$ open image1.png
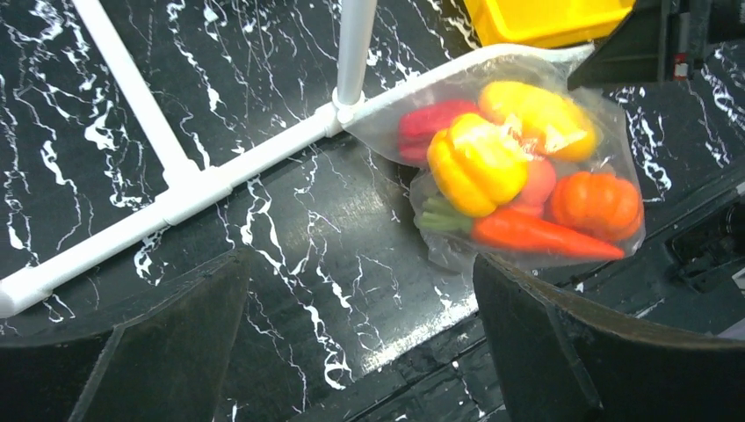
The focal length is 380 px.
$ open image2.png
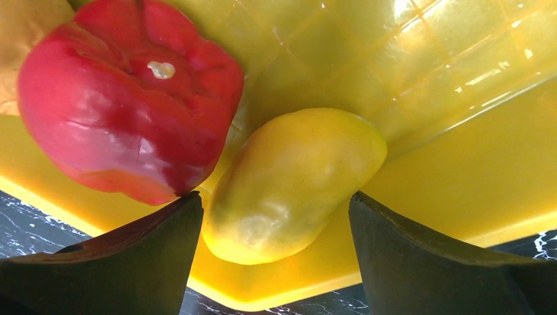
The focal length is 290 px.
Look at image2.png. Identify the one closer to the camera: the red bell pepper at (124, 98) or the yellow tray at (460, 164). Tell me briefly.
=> The nearer one is the red bell pepper.
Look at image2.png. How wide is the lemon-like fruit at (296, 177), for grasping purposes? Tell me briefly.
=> Around 0.058 m across.
